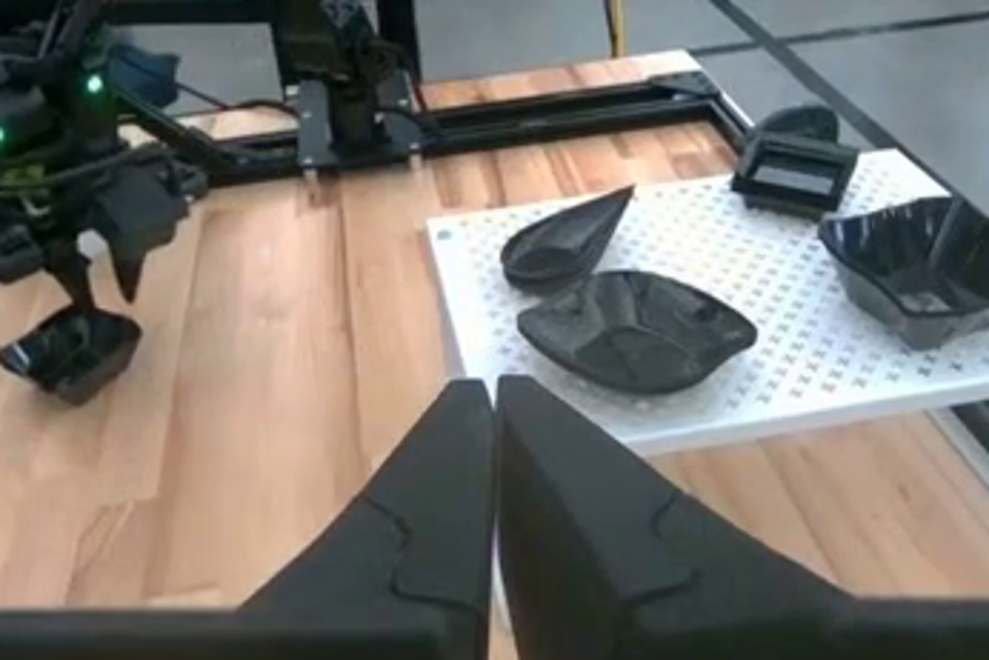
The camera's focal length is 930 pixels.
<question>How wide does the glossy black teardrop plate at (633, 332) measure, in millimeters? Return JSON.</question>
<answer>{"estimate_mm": 88}</answer>
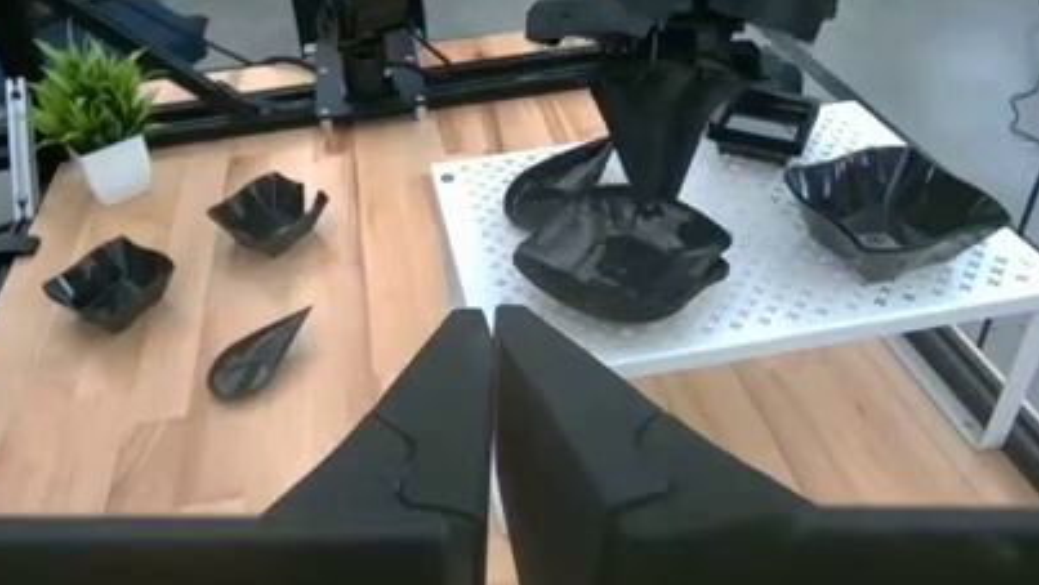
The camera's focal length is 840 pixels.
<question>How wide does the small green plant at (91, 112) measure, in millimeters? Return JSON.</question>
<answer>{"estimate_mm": 106}</answer>
